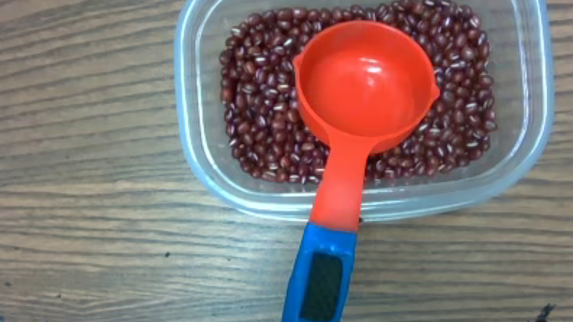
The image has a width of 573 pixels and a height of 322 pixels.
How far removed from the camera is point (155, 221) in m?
0.285

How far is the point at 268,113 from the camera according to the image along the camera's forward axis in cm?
24.3

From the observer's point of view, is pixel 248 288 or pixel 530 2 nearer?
pixel 530 2

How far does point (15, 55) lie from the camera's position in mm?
300

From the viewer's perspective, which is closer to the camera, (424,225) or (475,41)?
(475,41)

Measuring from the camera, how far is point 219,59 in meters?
0.239

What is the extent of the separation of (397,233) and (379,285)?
0.104 ft

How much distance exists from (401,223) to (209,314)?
12.6 centimetres

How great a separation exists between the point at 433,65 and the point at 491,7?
3.6 centimetres

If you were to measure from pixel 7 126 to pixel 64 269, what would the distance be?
0.098 meters

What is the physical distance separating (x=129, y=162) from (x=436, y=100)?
182 mm

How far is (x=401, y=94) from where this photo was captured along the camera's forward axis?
0.230 m

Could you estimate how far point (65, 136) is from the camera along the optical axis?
0.294 metres

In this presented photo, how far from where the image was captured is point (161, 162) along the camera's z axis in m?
0.286

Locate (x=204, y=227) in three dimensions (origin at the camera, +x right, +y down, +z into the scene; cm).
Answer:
(-4.9, 4.0, 28.1)

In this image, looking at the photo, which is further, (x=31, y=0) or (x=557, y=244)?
(x=31, y=0)

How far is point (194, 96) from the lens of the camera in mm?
212

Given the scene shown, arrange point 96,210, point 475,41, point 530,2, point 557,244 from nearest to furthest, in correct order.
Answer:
point 530,2 → point 475,41 → point 557,244 → point 96,210

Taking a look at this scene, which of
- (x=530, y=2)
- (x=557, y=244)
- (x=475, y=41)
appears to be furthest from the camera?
(x=557, y=244)

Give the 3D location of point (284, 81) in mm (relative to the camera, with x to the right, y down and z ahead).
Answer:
(-1, -40, 241)

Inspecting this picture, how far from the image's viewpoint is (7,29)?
0.988 ft

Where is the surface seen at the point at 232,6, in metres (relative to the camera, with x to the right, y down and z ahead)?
(-0.025, -0.072, 0.223)

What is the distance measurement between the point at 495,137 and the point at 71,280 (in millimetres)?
258
